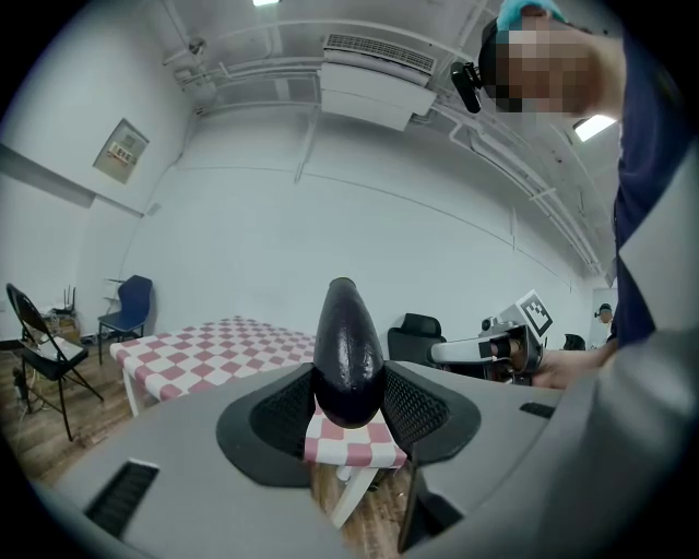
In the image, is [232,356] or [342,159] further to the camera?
[342,159]

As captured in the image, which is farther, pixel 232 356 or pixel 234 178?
pixel 234 178

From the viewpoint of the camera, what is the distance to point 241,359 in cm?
60.5

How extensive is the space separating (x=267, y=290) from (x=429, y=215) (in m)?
1.598

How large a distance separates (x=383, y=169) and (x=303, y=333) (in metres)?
1.657

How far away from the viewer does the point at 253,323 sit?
1148mm

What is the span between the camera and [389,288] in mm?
1335

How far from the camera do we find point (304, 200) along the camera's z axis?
132.3 cm

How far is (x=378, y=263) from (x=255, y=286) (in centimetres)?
103.8

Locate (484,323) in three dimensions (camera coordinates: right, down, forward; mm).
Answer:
(221, 71, 220)

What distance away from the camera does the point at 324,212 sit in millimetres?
1329

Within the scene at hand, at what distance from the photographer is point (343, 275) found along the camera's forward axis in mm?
1310

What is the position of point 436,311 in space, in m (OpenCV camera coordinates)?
(0.782, 0.283, 1.361)

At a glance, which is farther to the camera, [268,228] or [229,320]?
[268,228]

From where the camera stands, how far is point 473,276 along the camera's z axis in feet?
4.642

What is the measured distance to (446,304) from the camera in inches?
54.07

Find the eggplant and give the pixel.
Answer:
(347, 355)

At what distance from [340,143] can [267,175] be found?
2.606 ft
